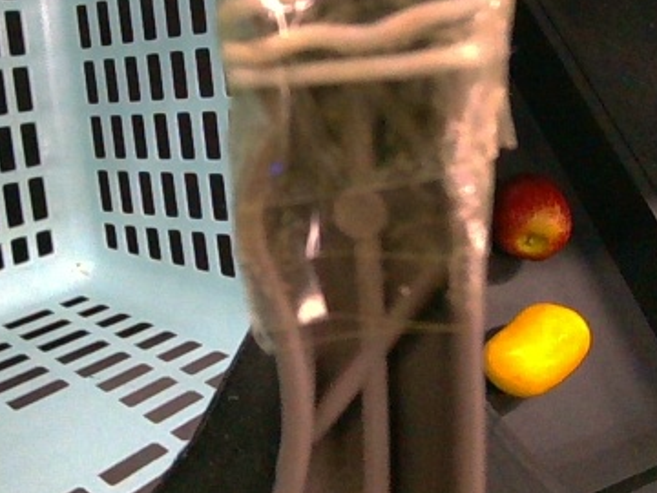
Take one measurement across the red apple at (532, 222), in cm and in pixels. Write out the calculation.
Actual size ≈ 8.8 cm
Opposite edges: (532, 174), (532, 260)
Apparent size = 260 − 174 = 86 px
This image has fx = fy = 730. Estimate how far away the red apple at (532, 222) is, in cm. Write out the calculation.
Depth = focal length × actual size ÷ apparent size = 730 × 8.8 ÷ 86 = 74.7 cm
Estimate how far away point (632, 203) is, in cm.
78.4
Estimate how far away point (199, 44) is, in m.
0.302
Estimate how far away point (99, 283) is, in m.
0.357
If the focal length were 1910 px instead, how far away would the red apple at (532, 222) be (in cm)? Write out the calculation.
Depth = focal length × actual size ÷ apparent size = 1910 × 8.8 ÷ 86 = 195.4 cm
